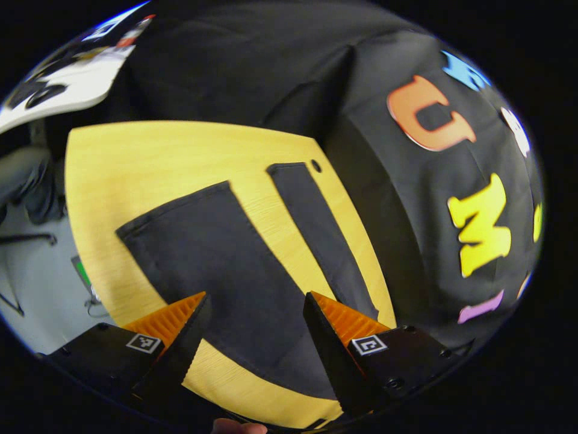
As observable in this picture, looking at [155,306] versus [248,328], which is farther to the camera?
[248,328]

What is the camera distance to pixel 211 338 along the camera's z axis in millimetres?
162

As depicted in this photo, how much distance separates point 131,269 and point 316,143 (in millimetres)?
782

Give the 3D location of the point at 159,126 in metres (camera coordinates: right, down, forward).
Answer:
(-0.200, -0.167, 0.224)

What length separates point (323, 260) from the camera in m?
0.38

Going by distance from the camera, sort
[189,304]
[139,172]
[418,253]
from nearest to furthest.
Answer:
[189,304], [139,172], [418,253]

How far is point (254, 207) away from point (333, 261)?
0.23 m

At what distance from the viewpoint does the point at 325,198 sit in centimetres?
53.1

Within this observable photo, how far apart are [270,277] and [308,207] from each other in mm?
215

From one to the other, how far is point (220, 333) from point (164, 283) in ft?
0.30

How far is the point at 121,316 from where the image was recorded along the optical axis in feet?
0.34

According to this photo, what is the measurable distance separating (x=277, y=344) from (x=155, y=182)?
0.30 meters

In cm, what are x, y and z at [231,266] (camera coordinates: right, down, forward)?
(-7.1, 7.1, 22.8)

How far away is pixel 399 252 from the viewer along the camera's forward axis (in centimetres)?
66.7

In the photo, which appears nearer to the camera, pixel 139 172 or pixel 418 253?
pixel 139 172

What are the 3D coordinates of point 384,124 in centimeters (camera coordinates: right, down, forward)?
(36.9, -38.7, 58.1)

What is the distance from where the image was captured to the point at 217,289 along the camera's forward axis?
0.652ft

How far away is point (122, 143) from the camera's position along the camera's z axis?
0.17 m

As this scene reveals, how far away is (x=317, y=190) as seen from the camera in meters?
0.50

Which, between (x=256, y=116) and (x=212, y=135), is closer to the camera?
(x=212, y=135)

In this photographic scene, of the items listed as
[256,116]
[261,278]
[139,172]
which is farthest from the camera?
[256,116]

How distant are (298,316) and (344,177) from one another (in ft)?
2.01

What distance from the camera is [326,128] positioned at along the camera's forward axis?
0.71 metres
